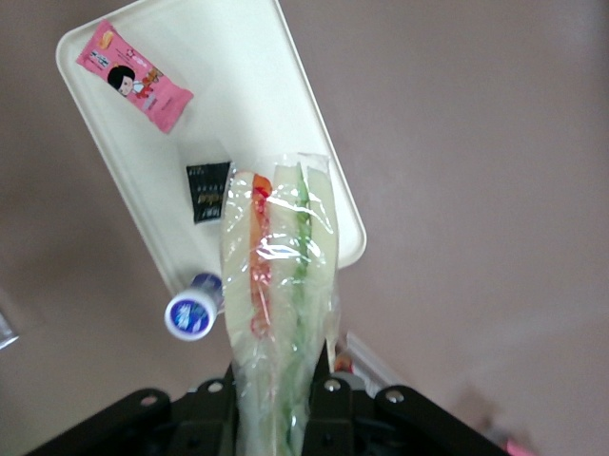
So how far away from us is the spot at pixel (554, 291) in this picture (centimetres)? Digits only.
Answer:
50.0
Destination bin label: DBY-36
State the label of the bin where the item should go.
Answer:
The item should go in the bin labelled DBY-36.
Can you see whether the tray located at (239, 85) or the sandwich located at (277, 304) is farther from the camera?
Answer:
tray
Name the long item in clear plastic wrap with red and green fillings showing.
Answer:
a wrapped sandwich
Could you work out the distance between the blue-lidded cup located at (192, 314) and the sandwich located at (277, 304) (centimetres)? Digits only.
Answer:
29.9
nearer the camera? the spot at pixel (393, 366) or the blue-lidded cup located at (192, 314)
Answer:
blue-lidded cup located at (192, 314)
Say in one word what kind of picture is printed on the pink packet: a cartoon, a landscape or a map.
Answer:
Cartoon
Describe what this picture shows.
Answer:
A black gripper holds a plastic-wrapped sandwich near a white tray with a pink packet and a small black packet on it, and a small white and blue container by its edge.
